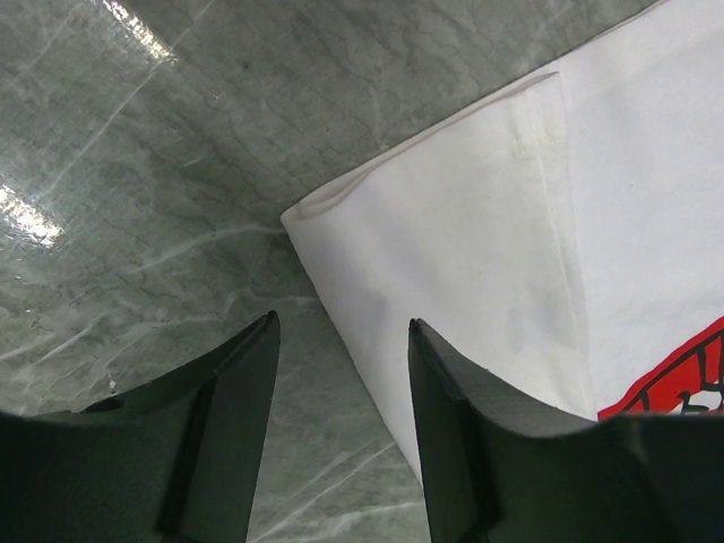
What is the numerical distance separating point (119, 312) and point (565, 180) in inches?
7.82

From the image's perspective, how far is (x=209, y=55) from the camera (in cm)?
13.8

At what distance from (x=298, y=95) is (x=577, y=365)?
0.729 ft

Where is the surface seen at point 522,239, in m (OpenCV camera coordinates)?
(0.078, -0.017, 0.213)

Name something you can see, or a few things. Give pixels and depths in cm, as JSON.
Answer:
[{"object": "white cloth", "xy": [475, 238], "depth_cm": 20.2}]

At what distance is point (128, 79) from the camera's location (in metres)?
0.132

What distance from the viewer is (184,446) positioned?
73 millimetres

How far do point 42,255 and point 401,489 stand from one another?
0.202 meters

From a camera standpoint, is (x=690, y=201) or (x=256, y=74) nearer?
(x=256, y=74)

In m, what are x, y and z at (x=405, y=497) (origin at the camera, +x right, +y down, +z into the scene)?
(0.025, 0.123, 0.244)

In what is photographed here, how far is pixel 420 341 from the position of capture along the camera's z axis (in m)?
0.126

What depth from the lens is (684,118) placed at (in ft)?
0.751

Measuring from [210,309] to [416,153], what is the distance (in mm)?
100

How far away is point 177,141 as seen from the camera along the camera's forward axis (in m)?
0.142

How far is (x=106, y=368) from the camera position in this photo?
0.517ft

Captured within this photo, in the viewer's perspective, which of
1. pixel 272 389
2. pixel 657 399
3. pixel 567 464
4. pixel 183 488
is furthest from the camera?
pixel 657 399

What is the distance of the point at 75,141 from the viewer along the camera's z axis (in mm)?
132

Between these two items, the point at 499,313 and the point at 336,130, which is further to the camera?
the point at 499,313
